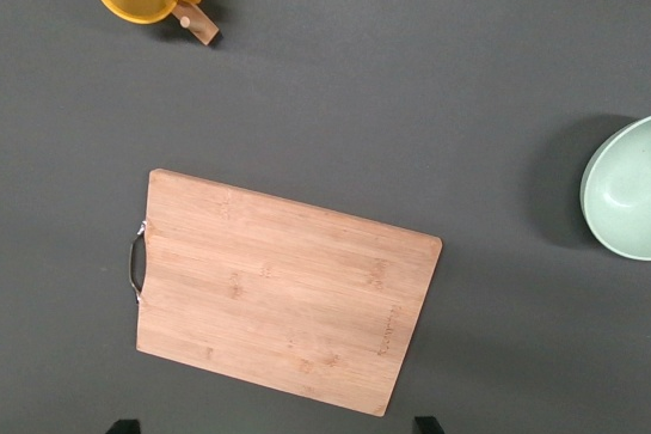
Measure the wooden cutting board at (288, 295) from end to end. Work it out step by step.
Actual size ≈ 32.7 cm
Opposite edges: (147, 258), (414, 328)
Size in the image = √((414 - 147)² + (328 - 258)²) = 276 px
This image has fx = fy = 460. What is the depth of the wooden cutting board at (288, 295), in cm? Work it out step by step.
Distance from the camera = focal length × actual size / size in the image = 460 × 32.7 / 276 = 54.5 cm
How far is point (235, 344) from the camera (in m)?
0.579
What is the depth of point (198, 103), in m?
0.494
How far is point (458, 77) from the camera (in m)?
0.451
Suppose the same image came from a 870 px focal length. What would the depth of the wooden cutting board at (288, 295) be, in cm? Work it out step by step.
Distance from the camera = focal length × actual size / size in the image = 870 × 32.7 / 276 = 103.1 cm
